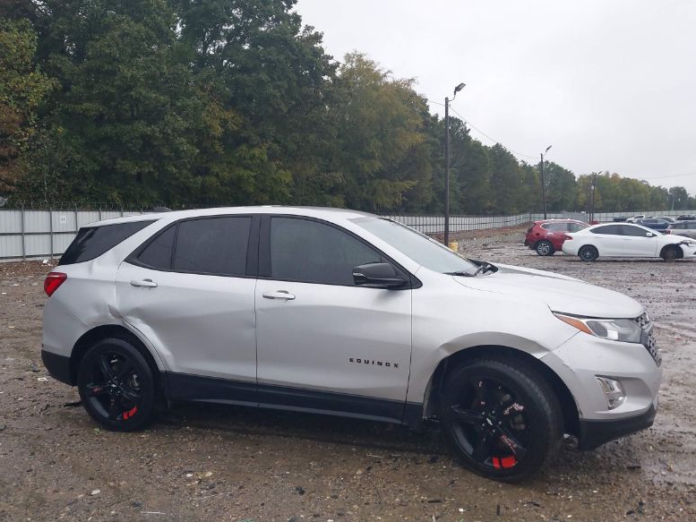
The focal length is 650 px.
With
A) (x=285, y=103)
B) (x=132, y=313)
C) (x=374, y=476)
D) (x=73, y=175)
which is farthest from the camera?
(x=285, y=103)

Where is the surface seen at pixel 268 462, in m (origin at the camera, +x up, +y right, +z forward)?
(-1.43, -0.57, 4.65)

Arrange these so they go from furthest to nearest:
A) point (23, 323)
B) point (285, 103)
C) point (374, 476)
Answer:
point (285, 103) → point (23, 323) → point (374, 476)

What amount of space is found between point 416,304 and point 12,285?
52.2 ft

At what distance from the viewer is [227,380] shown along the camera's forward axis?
492cm

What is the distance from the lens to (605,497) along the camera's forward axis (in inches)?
161

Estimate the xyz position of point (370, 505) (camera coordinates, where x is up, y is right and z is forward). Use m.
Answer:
(-1.48, 0.14, 3.98)

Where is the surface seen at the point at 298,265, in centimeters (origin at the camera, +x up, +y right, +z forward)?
(-3, -37, 487)

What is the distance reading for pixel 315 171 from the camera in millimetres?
51303

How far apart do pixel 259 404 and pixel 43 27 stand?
36393mm

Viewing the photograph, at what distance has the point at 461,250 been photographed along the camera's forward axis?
119ft

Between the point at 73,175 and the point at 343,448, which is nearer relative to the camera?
the point at 343,448

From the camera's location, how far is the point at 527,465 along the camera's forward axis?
4178 mm

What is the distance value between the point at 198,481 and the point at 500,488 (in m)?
1.98

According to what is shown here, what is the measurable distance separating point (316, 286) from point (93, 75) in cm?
3204

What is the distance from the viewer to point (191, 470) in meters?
4.53

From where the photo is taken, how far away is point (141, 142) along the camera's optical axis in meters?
33.0

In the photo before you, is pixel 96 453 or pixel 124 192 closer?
pixel 96 453

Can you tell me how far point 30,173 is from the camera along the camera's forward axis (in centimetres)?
3148

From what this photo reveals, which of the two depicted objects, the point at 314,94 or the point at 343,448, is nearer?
the point at 343,448

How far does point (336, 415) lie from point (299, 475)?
1.59 ft

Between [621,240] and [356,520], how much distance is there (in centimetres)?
2348

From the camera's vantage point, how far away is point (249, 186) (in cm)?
4191
